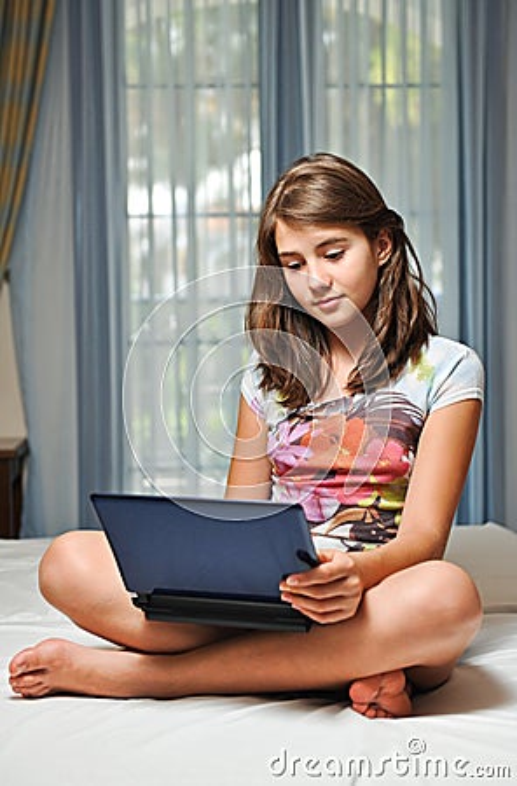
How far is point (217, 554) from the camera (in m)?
1.504
